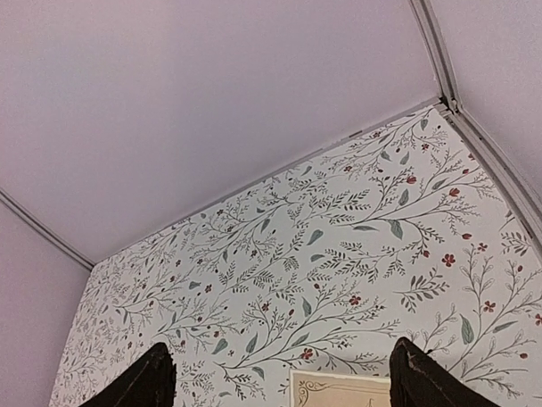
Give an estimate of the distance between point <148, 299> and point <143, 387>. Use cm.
about 59.9 cm
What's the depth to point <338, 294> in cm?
about 37.9 cm
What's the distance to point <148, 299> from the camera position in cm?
about 61.3 cm
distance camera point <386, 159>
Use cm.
about 48.4 cm
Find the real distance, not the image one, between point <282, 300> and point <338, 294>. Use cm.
about 8.7 cm
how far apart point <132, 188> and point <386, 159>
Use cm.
about 59.4 cm
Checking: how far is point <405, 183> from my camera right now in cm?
about 43.1 cm
